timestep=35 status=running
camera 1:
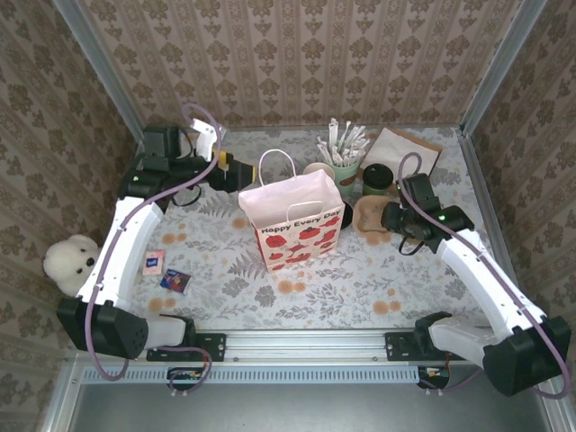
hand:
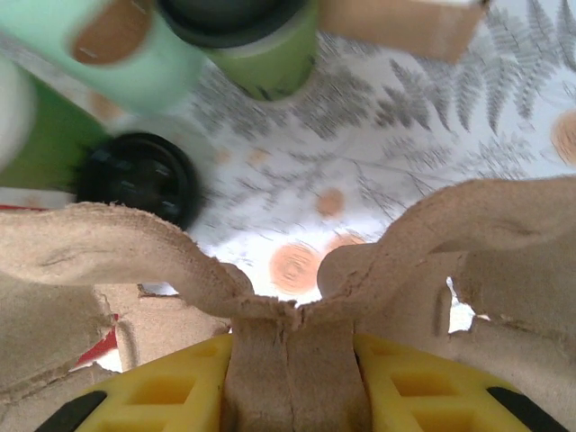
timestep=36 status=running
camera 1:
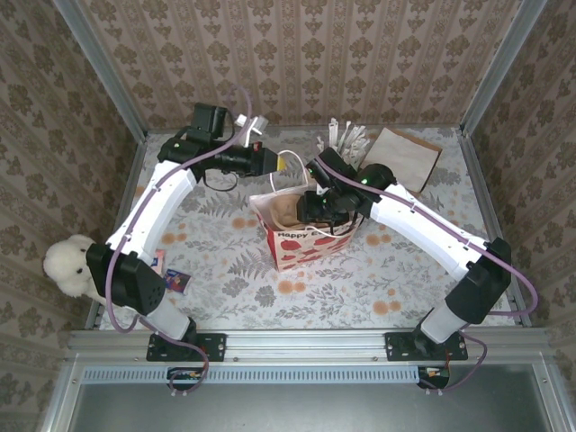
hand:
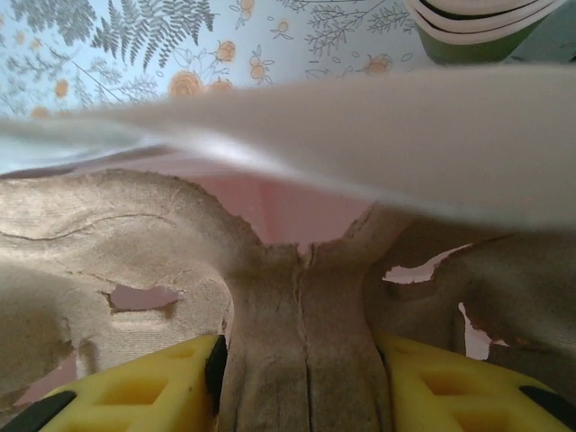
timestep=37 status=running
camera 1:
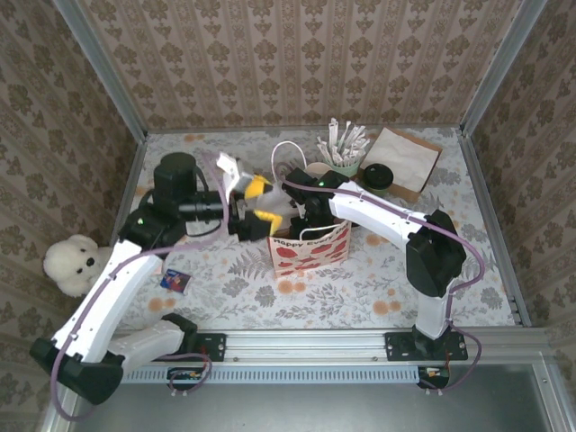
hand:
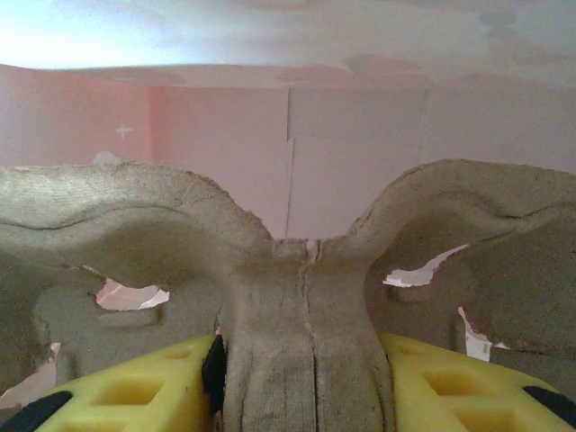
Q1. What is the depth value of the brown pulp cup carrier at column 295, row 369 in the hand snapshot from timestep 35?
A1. 6.9 centimeters

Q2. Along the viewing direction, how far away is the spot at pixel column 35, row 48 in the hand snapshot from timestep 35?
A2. 20.3 centimeters

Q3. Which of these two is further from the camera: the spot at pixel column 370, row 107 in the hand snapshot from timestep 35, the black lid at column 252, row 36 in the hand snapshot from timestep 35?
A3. The spot at pixel column 370, row 107 in the hand snapshot from timestep 35

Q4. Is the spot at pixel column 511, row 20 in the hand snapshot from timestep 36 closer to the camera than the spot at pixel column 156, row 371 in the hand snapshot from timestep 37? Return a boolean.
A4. False

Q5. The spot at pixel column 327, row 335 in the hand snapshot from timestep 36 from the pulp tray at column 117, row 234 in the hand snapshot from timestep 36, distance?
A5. 6.2 centimeters

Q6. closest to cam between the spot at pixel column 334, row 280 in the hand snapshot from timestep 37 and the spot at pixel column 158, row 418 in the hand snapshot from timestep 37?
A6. The spot at pixel column 158, row 418 in the hand snapshot from timestep 37

